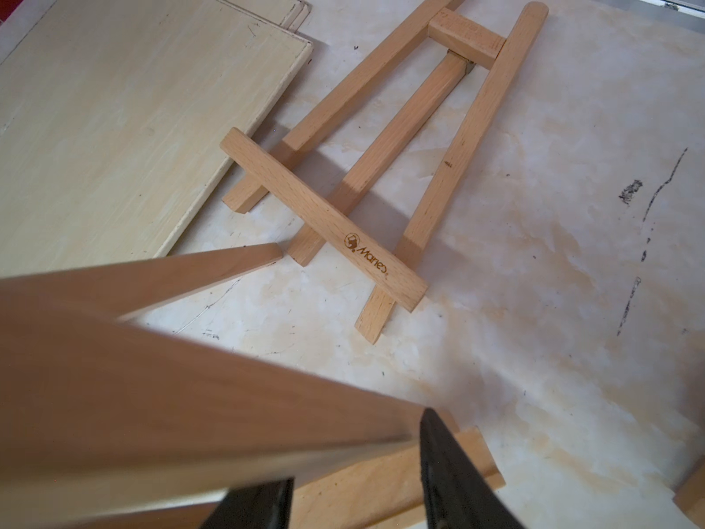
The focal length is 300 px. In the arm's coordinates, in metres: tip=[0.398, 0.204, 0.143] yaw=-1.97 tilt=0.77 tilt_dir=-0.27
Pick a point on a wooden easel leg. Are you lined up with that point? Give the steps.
Wooden easel leg: pixel (477, 122)
Going straight down, the gripper lands at: (376, 389)
Offset right in the image ≈ 0.082 m
Offset up in the image ≈ 0.180 m
Image right, in the arm's axes = (cos(yaw), sin(yaw)) = (cos(-1.97), sin(-1.97)) = (-0.389, -0.921)
Image up, in the arm's axes = (-sin(yaw), cos(yaw)) = (0.921, -0.389)
Move = offset right × image right + offset up × image up = 0.082 × (-0.389, -0.921) + 0.180 × (0.921, -0.389) = (0.134, -0.146) m
Target = tip + move = (0.398, 0.204) + (0.134, -0.146) = (0.532, 0.058) m
Distance to move = √(0.134² + (-0.146)²) = 0.198 m
Lined up (within 0.02 m)? 0.198 ≥ 0.02, so no
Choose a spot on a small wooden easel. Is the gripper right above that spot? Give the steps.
Small wooden easel: pixel (474, 45)
Going straight down, the gripper lands at: (376, 389)
Offset right in the image ≈ 0.085 m
Offset up in the image ≈ 0.245 m
Image right, in the arm's axes = (cos(yaw), sin(yaw)) = (cos(-1.97), sin(-1.97)) = (-0.389, -0.921)
Image up, in the arm's axes = (-sin(yaw), cos(yaw)) = (0.921, -0.389)
Move = offset right × image right + offset up × image up = 0.085 × (-0.389, -0.921) + 0.245 × (0.921, -0.389) = (0.193, -0.174) m
Target = tip + move = (0.398, 0.204) + (0.193, -0.174) = (0.591, 0.030) m
Distance to move = √(0.193² + (-0.174)²) = 0.260 m
Lined up (within 0.02 m)? 0.260 ≥ 0.02, so no
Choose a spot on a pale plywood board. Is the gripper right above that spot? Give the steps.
Pale plywood board: pixel (77, 164)
Going straight down, the gripper lands at: (376, 389)
Offset right in the image ≈ -0.295 m
Offset up in the image ≈ 0.192 m
Image right, in the arm's axes = (cos(yaw), sin(yaw)) = (cos(-1.97), sin(-1.97)) = (-0.389, -0.921)
Image up, in the arm's axes = (-sin(yaw), cos(yaw)) = (0.921, -0.389)
Move = offset right × image right + offset up × image up = -0.295 × (-0.389, -0.921) + 0.192 × (0.921, -0.389) = (0.292, 0.197) m
Target = tip + move = (0.398, 0.204) + (0.292, 0.197) = (0.690, 0.401) m
Distance to move = √(0.292² + 0.197²) = 0.352 m
Lined up (within 0.02 m)? 0.352 ≥ 0.02, so no
